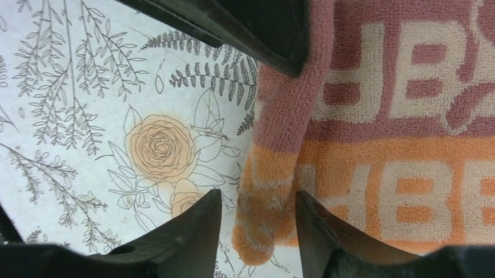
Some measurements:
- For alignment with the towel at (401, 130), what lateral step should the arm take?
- 6.8 cm to the right.
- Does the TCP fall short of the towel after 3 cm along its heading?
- No.
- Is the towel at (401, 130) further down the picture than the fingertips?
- No.
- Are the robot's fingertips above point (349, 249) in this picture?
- Yes.
